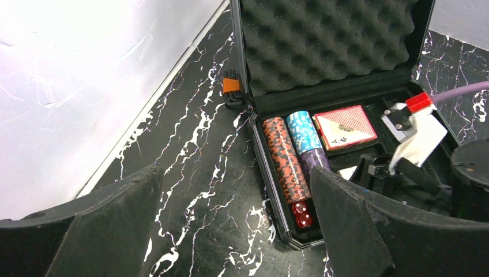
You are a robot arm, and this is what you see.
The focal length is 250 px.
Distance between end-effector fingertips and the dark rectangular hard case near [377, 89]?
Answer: About 392 mm.
